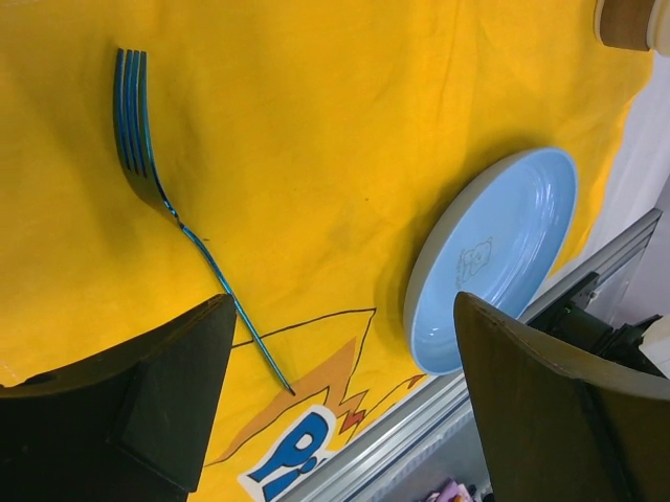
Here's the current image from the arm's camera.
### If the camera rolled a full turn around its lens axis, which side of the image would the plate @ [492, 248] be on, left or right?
Right.

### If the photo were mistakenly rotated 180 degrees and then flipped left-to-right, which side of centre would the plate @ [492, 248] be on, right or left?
Right.

